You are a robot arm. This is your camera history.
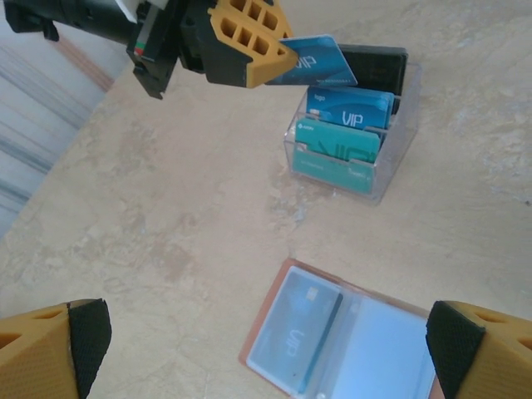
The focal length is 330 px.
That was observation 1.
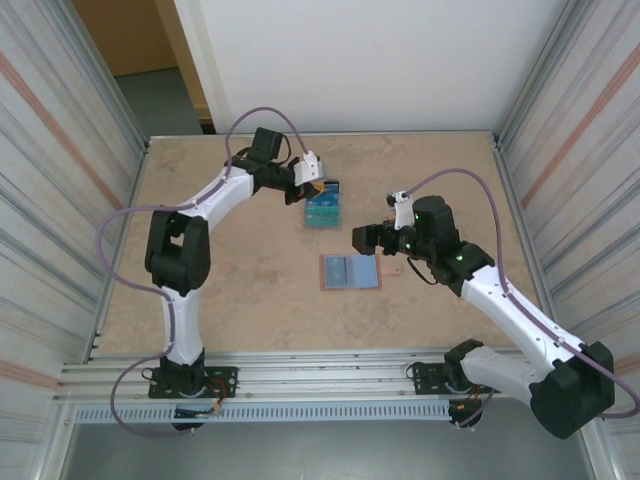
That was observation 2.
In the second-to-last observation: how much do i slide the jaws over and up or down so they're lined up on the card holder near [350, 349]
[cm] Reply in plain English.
The in-plane displacement between the gripper axis and the card holder near [350, 349] amounts to 6.6 cm right and 15.0 cm down.
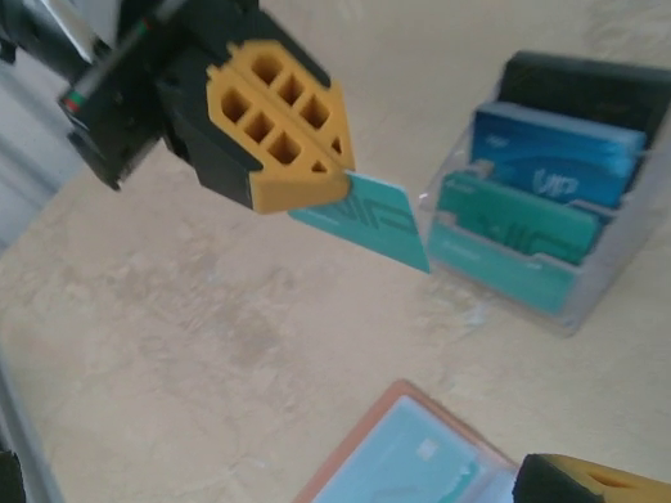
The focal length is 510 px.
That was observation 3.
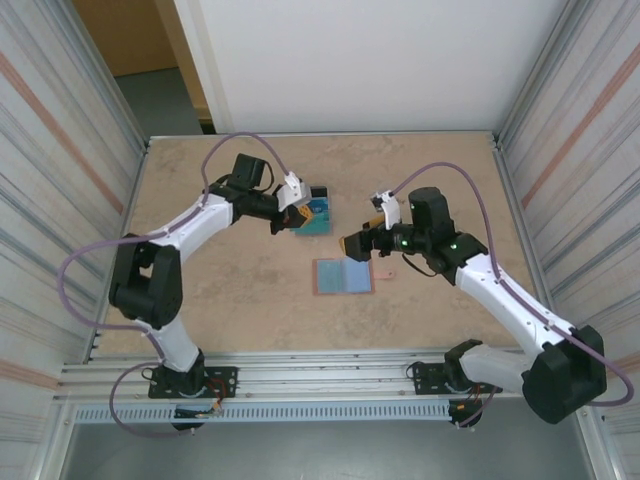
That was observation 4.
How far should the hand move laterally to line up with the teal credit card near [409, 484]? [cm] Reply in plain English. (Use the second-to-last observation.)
The side-to-side move that centers the gripper on the teal credit card near [409, 484] is 7.8 cm right.
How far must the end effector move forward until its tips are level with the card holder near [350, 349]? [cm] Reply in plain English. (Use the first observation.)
The forward distance from the fingertips along the gripper's pointing direction to the card holder near [350, 349] is 10.8 cm.
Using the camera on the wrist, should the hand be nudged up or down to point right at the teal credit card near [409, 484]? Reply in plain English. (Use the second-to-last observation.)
In the wrist camera image, pointing straight at the teal credit card near [409, 484] requires the gripper to move down.
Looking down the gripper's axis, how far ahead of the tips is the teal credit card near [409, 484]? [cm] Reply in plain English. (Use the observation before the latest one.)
The axial distance from the jaws to the teal credit card near [409, 484] is 13.1 cm.
